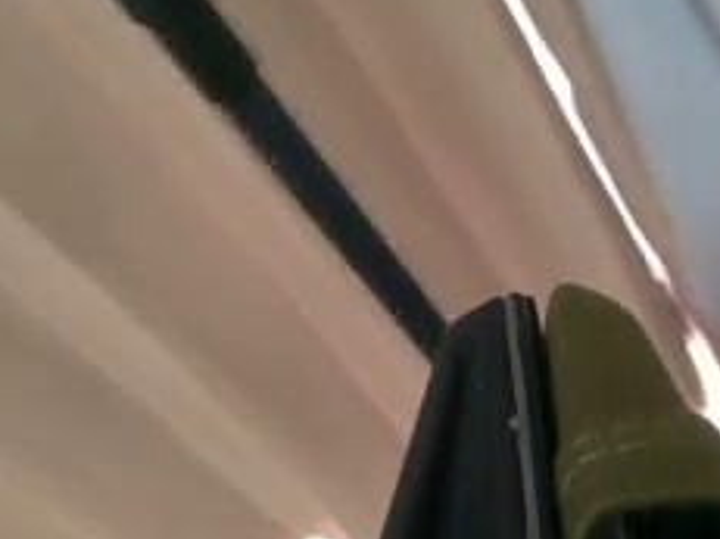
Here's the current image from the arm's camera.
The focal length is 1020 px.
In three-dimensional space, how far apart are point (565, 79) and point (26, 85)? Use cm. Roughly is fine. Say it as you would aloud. thirty-four centimetres
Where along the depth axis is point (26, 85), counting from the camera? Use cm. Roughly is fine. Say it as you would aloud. sixty-six centimetres
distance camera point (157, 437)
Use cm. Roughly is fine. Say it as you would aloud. eighty-nine centimetres
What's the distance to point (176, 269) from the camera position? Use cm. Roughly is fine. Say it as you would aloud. seventy-seven centimetres
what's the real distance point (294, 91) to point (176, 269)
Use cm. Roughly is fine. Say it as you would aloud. seventeen centimetres
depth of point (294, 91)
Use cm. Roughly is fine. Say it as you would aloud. sixty-nine centimetres
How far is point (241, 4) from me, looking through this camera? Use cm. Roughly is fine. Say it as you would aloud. sixty-five centimetres
